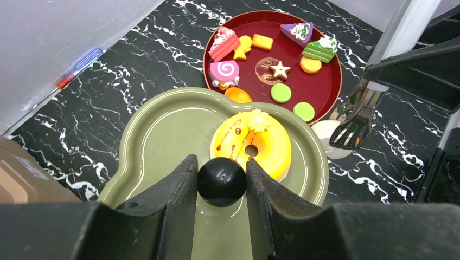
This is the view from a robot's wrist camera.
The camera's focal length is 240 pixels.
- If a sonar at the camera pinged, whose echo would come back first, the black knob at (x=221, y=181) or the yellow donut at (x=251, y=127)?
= the black knob
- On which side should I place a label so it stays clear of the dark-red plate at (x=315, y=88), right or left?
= left
